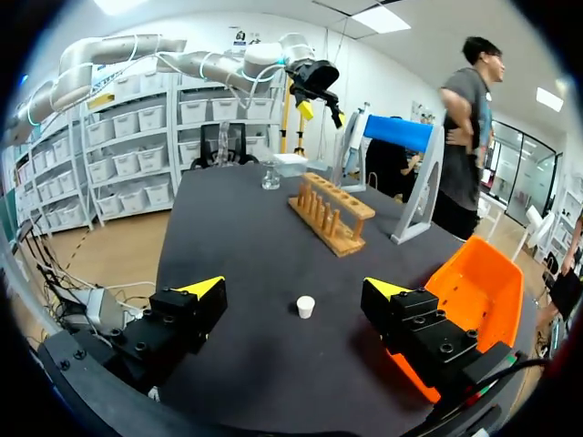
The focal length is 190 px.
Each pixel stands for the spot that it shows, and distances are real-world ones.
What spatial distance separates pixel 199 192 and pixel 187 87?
1563 millimetres

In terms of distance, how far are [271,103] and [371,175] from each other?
127.0cm

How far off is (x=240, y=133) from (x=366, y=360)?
181.1 cm

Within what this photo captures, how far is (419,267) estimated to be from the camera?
12.20 inches

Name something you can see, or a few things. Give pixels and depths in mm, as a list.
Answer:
- stopper (306, 308): 213 mm

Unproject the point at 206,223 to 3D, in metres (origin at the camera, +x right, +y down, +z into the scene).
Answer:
(-0.205, 0.025, 0.410)

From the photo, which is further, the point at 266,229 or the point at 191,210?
the point at 191,210

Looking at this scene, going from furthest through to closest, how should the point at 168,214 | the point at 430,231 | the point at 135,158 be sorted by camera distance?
1. the point at 168,214
2. the point at 135,158
3. the point at 430,231

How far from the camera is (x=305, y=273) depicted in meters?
0.301

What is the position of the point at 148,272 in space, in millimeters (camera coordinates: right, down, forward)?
(-1113, 454, 1085)

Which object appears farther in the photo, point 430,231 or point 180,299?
point 430,231

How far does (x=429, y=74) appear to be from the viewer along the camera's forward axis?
265.3 centimetres

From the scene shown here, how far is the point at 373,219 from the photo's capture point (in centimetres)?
47.3

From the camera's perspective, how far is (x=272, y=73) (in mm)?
457

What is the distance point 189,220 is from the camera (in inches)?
16.22

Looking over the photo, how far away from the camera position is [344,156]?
560 mm

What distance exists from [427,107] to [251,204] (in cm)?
530.6

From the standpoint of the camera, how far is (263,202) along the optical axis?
20.73 inches
